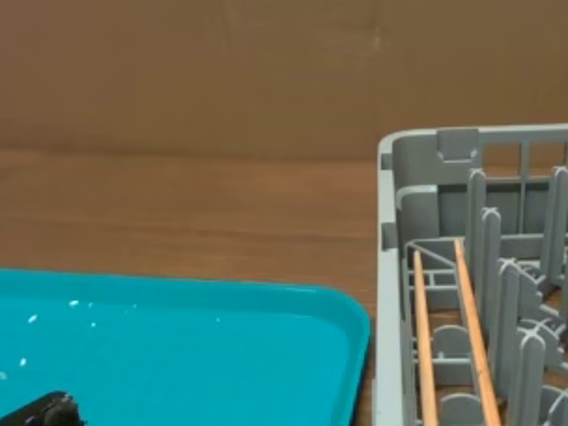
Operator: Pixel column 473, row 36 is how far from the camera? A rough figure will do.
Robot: 53 cm.
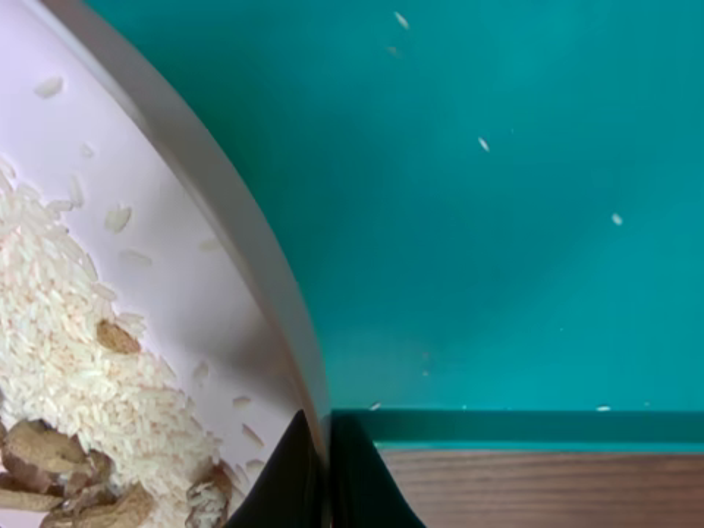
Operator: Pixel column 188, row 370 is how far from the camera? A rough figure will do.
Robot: 10 cm.
